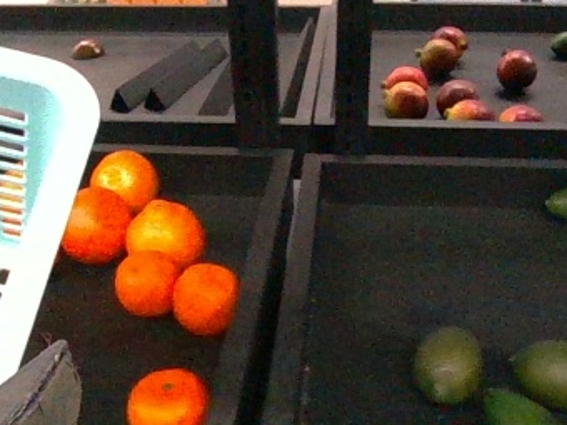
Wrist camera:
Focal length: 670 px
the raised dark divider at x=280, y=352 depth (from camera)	60.6 cm
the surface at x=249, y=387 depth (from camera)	56.9 cm
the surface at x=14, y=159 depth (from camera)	42.8 cm
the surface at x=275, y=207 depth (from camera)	78.1 cm
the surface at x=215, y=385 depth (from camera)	54.2 cm
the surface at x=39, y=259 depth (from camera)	33.5 cm
